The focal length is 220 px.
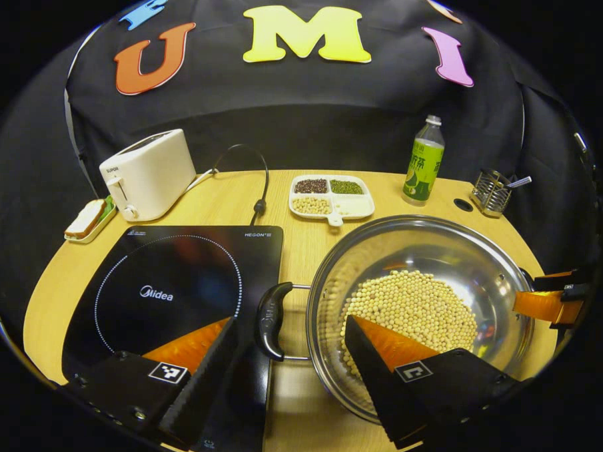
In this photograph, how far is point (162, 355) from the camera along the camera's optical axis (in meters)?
0.076

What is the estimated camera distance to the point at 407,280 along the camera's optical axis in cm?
23.4

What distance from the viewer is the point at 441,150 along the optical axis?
295 mm

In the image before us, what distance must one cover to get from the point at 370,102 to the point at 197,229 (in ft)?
1.706

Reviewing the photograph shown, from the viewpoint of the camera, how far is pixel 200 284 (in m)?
0.192

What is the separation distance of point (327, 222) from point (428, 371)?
290mm

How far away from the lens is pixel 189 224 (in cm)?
34.2

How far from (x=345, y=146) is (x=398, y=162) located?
0.562 ft

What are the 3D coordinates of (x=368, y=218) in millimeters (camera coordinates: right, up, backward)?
(111, 16, -341)

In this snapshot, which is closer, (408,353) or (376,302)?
(408,353)

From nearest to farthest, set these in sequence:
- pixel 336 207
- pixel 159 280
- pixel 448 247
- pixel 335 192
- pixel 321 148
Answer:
pixel 159 280
pixel 448 247
pixel 336 207
pixel 335 192
pixel 321 148

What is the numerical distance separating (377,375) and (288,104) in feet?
1.896

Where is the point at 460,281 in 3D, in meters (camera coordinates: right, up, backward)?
(0.211, -0.081, -0.216)

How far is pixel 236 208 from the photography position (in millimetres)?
380

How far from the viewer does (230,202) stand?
395mm

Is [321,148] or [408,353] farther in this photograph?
[321,148]

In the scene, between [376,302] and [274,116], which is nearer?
[376,302]

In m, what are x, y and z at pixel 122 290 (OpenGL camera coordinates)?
(-0.206, -0.082, -0.169)

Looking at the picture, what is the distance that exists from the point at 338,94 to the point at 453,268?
496 millimetres

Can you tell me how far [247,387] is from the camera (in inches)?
4.42

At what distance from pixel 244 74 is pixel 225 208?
1.283 ft

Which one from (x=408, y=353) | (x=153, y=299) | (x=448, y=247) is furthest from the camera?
(x=448, y=247)

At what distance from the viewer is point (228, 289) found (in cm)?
19.0
